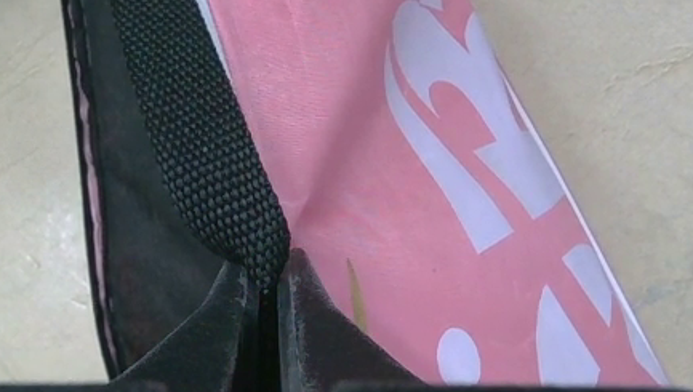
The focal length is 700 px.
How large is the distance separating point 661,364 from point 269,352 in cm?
25.0

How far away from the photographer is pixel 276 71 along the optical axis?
0.490 ft

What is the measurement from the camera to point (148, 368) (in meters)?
0.081

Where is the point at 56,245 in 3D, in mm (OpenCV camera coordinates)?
(-136, 23, 314)

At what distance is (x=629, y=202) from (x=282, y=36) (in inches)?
7.82

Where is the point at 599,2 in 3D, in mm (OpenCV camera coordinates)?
(105, -82, 303)

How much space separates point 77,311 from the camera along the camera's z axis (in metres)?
0.313

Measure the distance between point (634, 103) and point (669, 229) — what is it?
54 millimetres

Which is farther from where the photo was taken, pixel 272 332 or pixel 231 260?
pixel 231 260

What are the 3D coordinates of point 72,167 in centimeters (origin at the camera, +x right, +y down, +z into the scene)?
(-12.8, -1.3, 31.4)

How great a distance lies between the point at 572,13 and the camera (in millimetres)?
303

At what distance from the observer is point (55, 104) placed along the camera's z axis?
1.037ft

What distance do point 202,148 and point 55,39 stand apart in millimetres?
229

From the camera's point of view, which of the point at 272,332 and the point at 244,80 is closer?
the point at 272,332

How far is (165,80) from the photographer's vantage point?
13.3 cm

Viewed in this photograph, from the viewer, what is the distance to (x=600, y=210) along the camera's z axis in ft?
0.985

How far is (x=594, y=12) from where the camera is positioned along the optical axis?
11.92 inches

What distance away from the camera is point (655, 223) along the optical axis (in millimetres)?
299

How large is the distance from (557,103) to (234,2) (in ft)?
0.629

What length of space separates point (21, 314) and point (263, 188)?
0.240 metres
